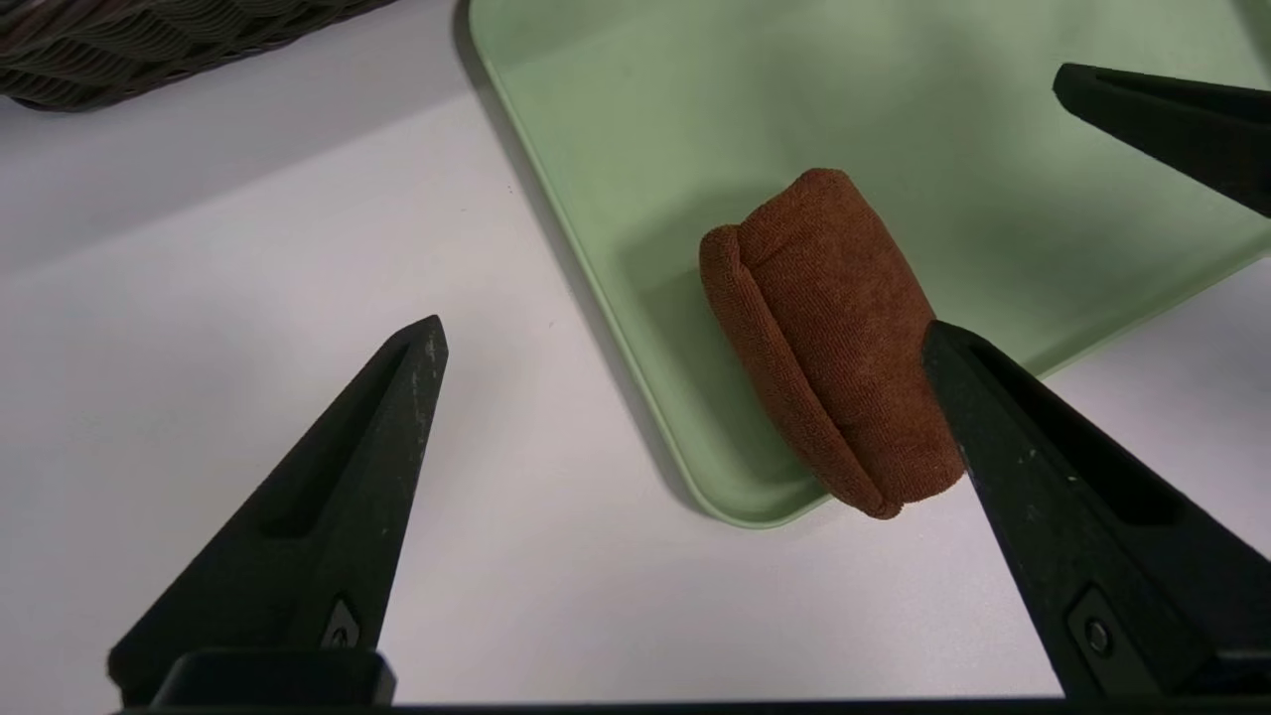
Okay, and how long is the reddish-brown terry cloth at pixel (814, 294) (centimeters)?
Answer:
12.0 cm
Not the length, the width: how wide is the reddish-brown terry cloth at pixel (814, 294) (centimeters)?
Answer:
7.1 cm
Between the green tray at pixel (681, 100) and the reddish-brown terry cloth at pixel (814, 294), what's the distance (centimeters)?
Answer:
12.3 cm
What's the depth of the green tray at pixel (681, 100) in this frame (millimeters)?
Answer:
291 mm
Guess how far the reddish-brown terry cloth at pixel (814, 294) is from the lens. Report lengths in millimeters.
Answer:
226 mm
